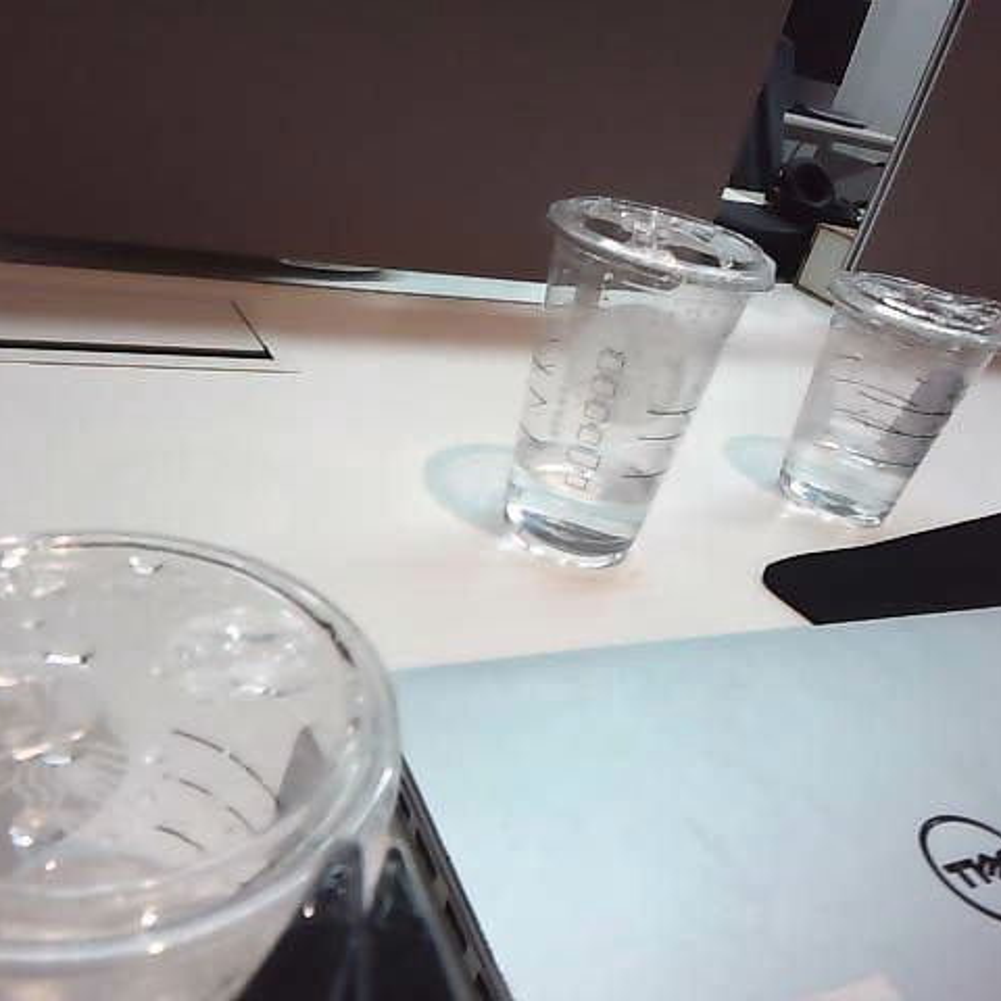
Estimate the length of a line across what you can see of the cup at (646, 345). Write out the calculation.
Actual size ≈ 15.8 cm
Opposite edges: (614, 563), (666, 210)
Apparent size = sqrt((666 - 614)^2 + (563 - 210)^2) = 357 px
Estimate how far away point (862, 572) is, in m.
0.483
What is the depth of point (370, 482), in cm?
46.3
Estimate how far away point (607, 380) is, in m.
0.386
